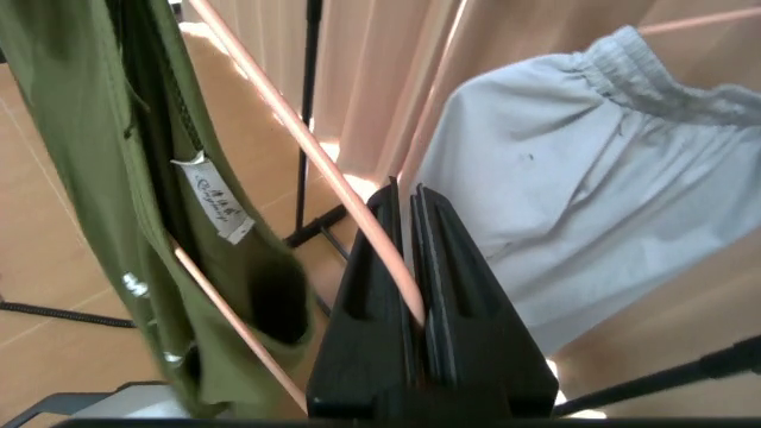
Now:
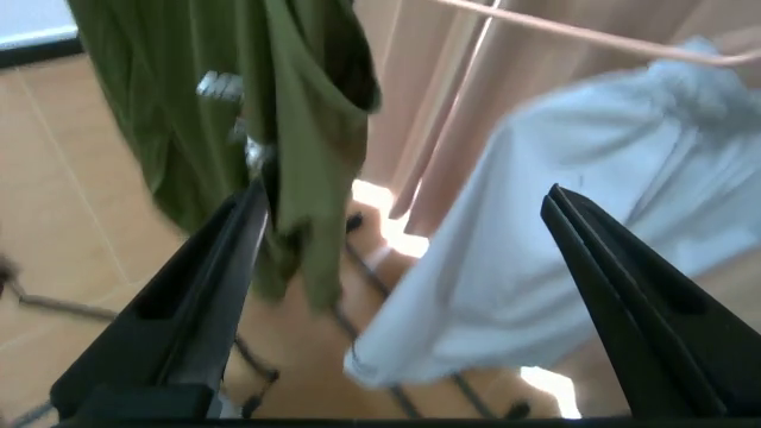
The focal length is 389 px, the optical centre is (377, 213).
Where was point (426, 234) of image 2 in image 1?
hidden
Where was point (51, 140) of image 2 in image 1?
[25, 141]
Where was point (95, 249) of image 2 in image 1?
[77, 250]
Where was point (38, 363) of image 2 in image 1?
[23, 367]
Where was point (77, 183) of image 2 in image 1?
[55, 184]
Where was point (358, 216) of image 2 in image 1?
hidden
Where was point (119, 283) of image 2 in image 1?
[103, 284]
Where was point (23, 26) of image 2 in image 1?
out of view
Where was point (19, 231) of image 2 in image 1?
out of view
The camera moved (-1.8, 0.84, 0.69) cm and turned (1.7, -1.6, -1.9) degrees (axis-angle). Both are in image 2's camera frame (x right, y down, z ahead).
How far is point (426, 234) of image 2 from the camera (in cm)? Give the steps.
Same point in image 1: hidden, so can't triangulate
Depth: about 116.5 cm
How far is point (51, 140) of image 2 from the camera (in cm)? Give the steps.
Same point in image 1: (25, 141)
Lens distortion: small
Without the rotation = (25, 141) rotated by (-1.7, 1.6, 1.9) degrees = (48, 143)
Disparity in x = 48 - 51 = -3 px, too small to triangulate
Depth: about 130.3 cm
